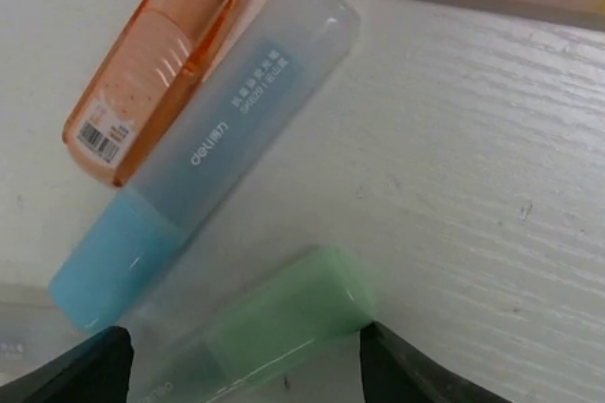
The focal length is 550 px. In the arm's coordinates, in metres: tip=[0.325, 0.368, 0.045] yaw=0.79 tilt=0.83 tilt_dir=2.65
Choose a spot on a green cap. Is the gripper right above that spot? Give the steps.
Green cap: at (314, 303)
Where the gripper would land: (251, 332)
Offset right in the image ≈ 0.018 m
Offset up in the image ≈ 0.009 m
Image right, in the arm's axes = (cos(yaw), sin(yaw)) = (cos(0.79), sin(0.79)) = (0.704, 0.710)
Image up, in the arm's axes = (-sin(yaw), cos(yaw)) = (-0.710, 0.704)
Move = offset right × image right + offset up × image up = 0.018 × (0.704, 0.710) + 0.009 × (-0.710, 0.704) = (0.006, 0.019) m
Goal = tip + move = (0.325, 0.368) + (0.006, 0.019) = (0.331, 0.387) m
Length of the move = √(0.006² + 0.019²) = 0.01992 m
Lined up (within 0.02 m)? 0.01992 < 0.02, so yes
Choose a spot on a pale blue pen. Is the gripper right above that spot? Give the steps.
Pale blue pen: at (303, 32)
Where the gripper would land: (251, 332)
Offset right in the image ≈ 0.017 m
Offset up in the image ≈ 0.080 m
Image right, in the arm's axes = (cos(yaw), sin(yaw)) = (cos(0.79), sin(0.79)) = (0.704, 0.710)
Image up, in the arm's axes = (-sin(yaw), cos(yaw)) = (-0.710, 0.704)
Move = offset right × image right + offset up × image up = 0.017 × (0.704, 0.710) + 0.080 × (-0.710, 0.704) = (-0.045, 0.068) m
Goal = tip + move = (0.325, 0.368) + (-0.045, 0.068) = (0.280, 0.436) m
Length of the move = √((-0.045)² + 0.068²) = 0.082 m
Lined up (within 0.02 m)? 0.082 ≥ 0.02, so no
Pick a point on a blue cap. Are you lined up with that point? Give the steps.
Blue cap: at (131, 245)
Where the gripper would land: (251, 332)
Offset right in the image ≈ -0.032 m
Offset up in the image ≈ 0.025 m
Image right, in the arm's axes = (cos(yaw), sin(yaw)) = (cos(0.79), sin(0.79)) = (0.704, 0.710)
Image up, in the arm's axes = (-sin(yaw), cos(yaw)) = (-0.710, 0.704)
Move = offset right × image right + offset up × image up = -0.032 × (0.704, 0.710) + 0.025 × (-0.710, 0.704) = (-0.040, -0.005) m
Goal = tip + move = (0.325, 0.368) + (-0.040, -0.005) = (0.285, 0.363) m
Length of the move = √((-0.040)² + (-0.005)²) = 0.040 m
Lined up (within 0.02 m)? 0.040 ≥ 0.02, so no
